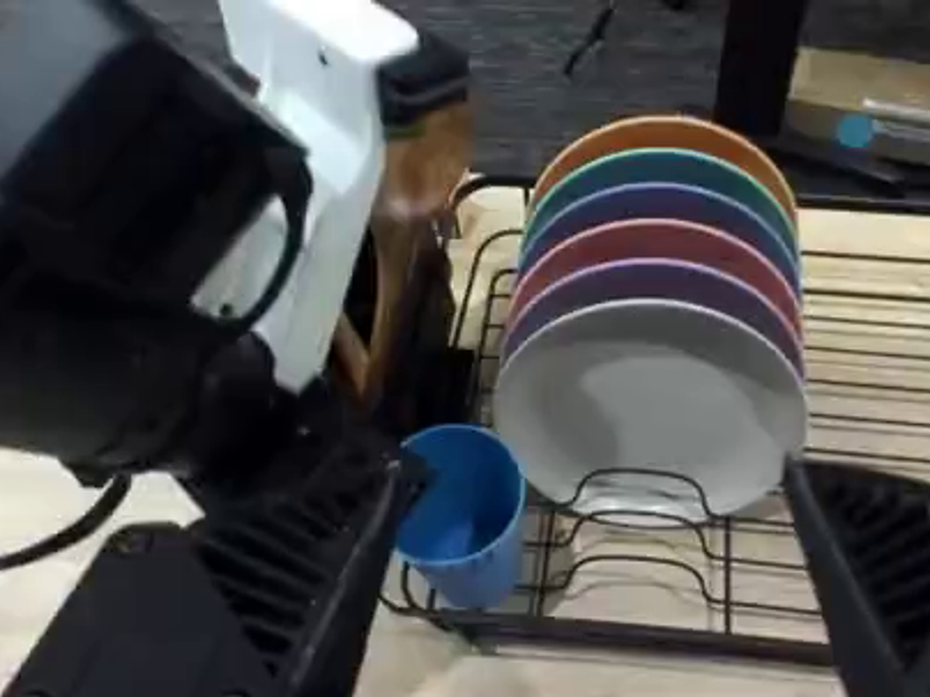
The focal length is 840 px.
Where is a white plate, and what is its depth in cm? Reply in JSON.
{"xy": [657, 396], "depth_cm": 47.9}
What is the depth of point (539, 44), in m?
1.898
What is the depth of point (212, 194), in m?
0.236
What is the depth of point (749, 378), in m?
0.461
